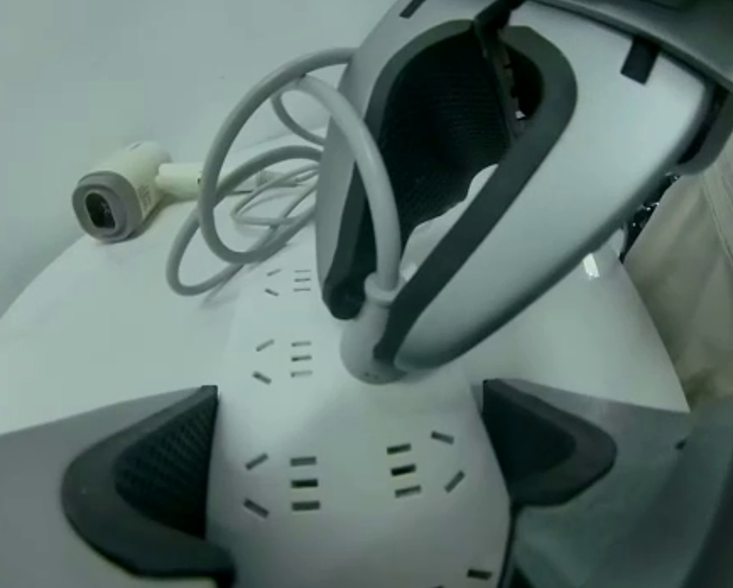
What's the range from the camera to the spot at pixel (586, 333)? 129 mm
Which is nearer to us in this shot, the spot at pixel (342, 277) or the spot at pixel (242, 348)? the spot at pixel (342, 277)
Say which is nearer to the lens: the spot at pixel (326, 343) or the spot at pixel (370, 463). the spot at pixel (370, 463)
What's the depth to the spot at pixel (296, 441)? 76 mm
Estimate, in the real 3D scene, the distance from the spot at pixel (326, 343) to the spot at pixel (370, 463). 46 mm
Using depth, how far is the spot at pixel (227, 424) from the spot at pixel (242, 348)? 30 mm
